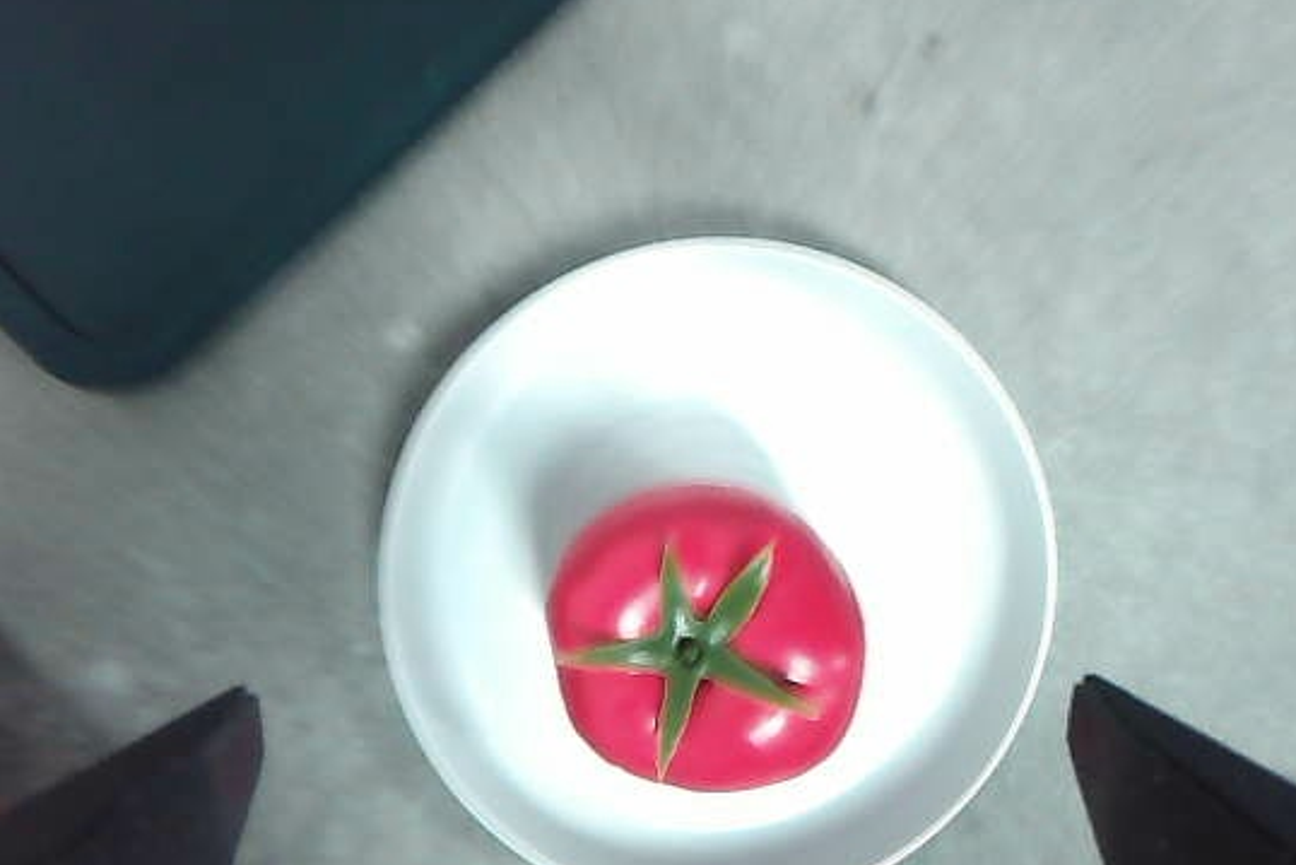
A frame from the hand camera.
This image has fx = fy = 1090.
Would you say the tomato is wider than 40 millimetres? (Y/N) Y
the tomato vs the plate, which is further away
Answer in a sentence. Of the tomato and the plate, the more remote from the camera is the plate.
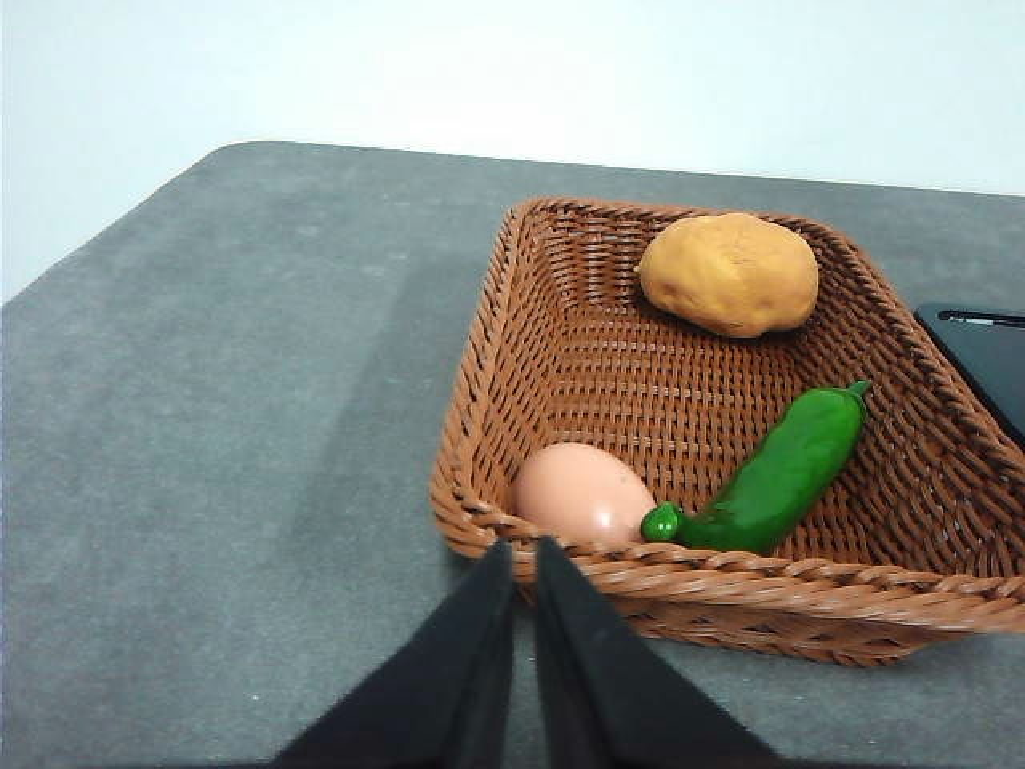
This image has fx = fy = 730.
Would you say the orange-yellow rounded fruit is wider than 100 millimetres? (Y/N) N
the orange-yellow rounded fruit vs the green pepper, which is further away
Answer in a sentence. Of the orange-yellow rounded fruit and the green pepper, the more remote from the camera is the orange-yellow rounded fruit.
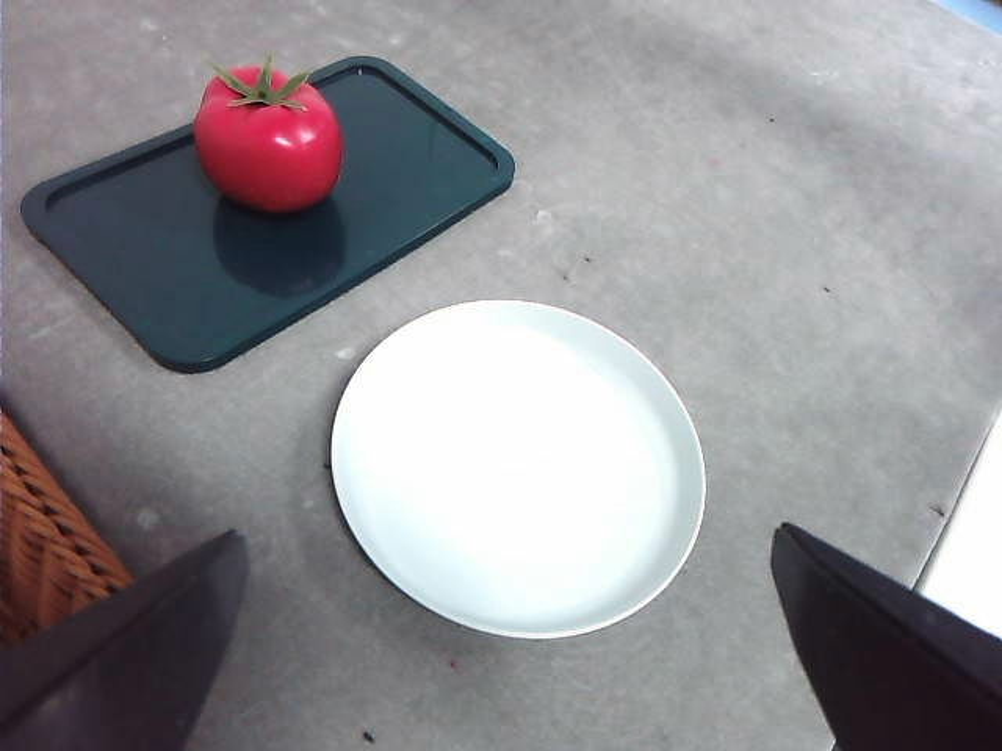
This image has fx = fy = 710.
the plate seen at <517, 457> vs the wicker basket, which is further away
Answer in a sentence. Of the plate seen at <517, 457> and the wicker basket, the more remote from the camera is the plate.
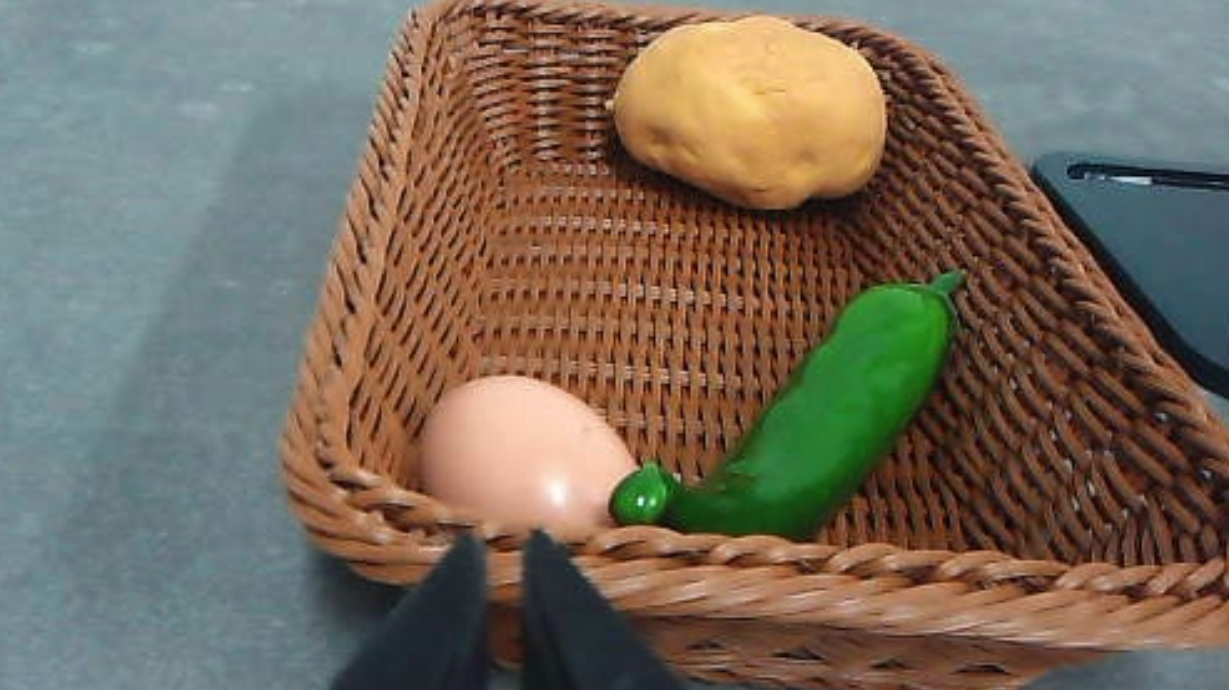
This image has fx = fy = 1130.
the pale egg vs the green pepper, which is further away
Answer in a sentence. Of the pale egg and the green pepper, the more remote from the camera is the green pepper.
